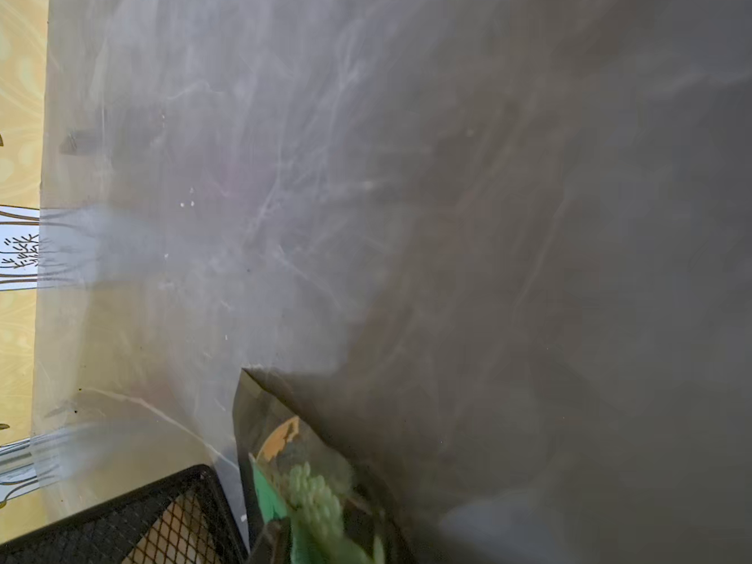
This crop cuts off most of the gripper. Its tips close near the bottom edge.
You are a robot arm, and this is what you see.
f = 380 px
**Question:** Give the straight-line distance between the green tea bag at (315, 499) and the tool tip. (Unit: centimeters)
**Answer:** ~1.2 centimeters

